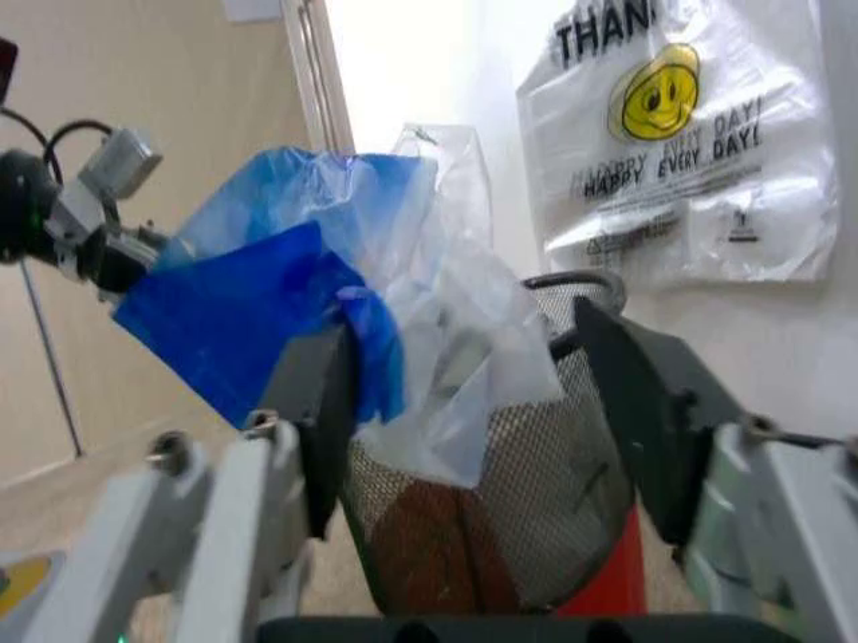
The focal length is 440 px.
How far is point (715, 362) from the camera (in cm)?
53.5
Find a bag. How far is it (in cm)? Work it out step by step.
Pixel: (675, 114)
Edge pixels: (525, 146), (830, 136)
Size in the image = √((830 - 525)² + (146 - 136)²) = 305 px
Real size ≈ 31.0 cm
Distance from the camera = focal length × real size / size in the image = 440 × 31.0 / 305 = 44.7 cm
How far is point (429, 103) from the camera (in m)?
0.871
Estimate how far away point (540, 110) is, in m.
0.568
